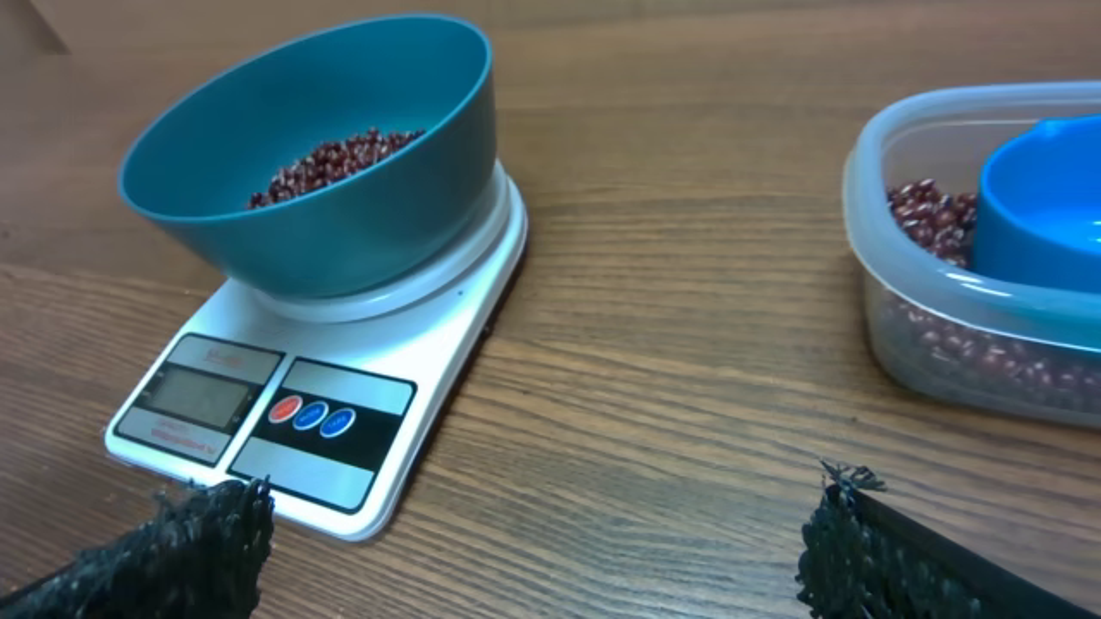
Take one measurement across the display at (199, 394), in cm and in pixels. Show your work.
Physical span ≈ 2.1 cm
Opposite edges: (192, 420), (205, 375)
Span in the image = √((205 − 192)² + (420 − 375)²) = 47 px
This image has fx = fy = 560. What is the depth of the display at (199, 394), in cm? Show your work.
Depth = focal length × physical span ÷ span in the image = 560 × 2.1 ÷ 47 = 25.0 cm
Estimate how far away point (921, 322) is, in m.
0.183
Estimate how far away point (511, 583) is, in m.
0.191
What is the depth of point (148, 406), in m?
0.256
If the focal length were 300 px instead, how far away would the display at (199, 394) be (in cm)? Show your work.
Depth = focal length × physical span ÷ span in the image = 300 × 2.1 ÷ 47 = 13.4 cm
